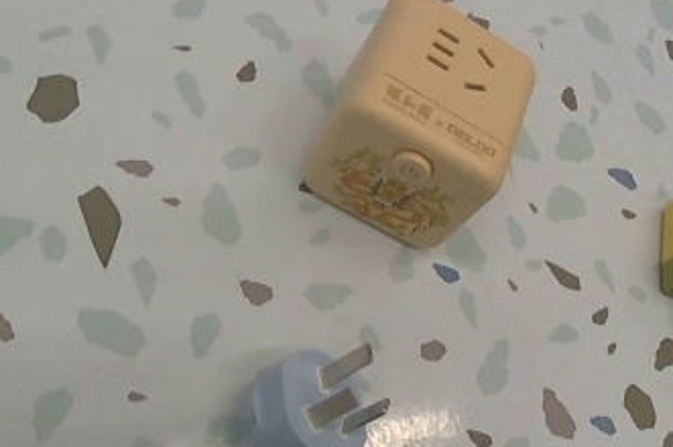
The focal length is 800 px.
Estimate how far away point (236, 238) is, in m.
0.27
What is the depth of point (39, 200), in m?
0.24
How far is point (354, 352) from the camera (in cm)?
26.2
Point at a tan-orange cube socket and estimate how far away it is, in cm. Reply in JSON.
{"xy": [409, 155], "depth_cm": 24.5}
